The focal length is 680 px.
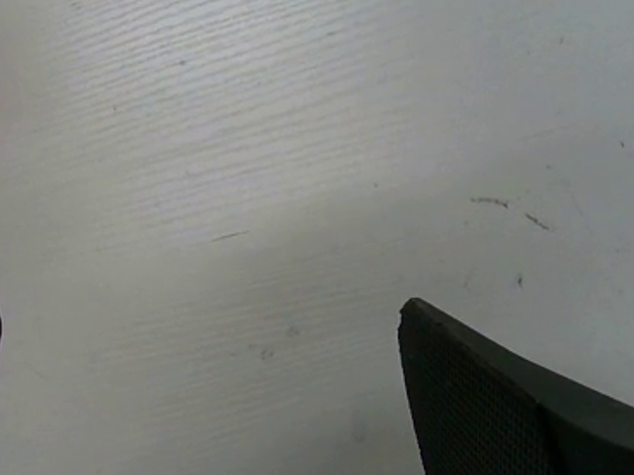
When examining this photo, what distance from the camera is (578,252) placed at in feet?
0.991

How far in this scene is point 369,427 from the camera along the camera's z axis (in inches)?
12.09

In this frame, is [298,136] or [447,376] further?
[298,136]

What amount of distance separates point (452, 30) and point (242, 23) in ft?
0.296

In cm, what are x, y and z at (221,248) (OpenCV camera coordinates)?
(-4.4, 0.5, 30.2)

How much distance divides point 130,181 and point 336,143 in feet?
0.310

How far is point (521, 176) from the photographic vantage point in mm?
300

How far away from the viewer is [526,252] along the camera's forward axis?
0.991ft

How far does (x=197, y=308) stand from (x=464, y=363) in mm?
205

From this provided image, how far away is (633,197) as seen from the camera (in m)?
0.300

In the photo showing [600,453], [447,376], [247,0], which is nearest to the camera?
[600,453]

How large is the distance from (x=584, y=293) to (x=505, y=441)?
0.222m

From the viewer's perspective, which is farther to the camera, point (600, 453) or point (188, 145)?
point (188, 145)

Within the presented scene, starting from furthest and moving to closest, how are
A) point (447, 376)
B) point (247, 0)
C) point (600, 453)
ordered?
point (247, 0) > point (447, 376) > point (600, 453)

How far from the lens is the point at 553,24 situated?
29.6cm

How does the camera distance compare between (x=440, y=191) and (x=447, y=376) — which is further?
(x=440, y=191)

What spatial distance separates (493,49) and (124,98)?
0.530ft

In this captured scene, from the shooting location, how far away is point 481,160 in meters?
0.300

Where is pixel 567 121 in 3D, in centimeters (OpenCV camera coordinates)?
(10.4, -4.9, 29.8)

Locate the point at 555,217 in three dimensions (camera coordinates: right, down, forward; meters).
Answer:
(0.100, -0.008, 0.301)

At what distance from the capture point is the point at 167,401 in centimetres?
30.7

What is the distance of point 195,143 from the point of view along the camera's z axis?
29.9 cm
